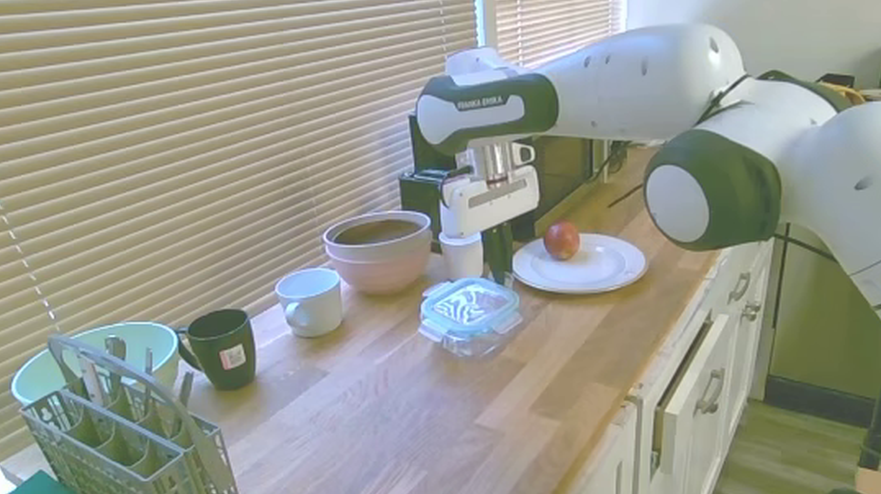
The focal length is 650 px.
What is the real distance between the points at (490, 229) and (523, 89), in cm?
33.0
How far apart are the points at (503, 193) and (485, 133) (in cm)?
24.2
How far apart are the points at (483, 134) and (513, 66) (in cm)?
16.1
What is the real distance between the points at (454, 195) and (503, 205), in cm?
10.4
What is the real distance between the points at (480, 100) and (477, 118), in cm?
2.3
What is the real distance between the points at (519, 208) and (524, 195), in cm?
2.3
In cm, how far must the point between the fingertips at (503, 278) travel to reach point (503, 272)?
2.1
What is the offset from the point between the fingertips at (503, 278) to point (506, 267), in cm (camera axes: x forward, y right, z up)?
-1.2, 0.5, 1.8
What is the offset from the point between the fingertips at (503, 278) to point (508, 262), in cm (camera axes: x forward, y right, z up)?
-1.2, 0.8, 2.6
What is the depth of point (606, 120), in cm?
64.9
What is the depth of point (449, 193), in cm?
91.6
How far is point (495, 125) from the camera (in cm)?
72.9
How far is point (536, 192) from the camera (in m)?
1.04
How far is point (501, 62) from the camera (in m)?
0.87
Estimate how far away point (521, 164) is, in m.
0.99
